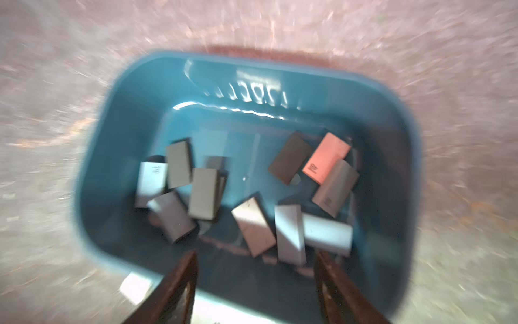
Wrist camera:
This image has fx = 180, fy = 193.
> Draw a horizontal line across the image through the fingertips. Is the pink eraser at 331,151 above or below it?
above
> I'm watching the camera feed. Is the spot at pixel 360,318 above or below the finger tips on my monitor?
below
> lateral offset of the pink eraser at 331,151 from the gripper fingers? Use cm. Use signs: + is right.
7.2
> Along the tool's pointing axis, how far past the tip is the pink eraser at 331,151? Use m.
0.097
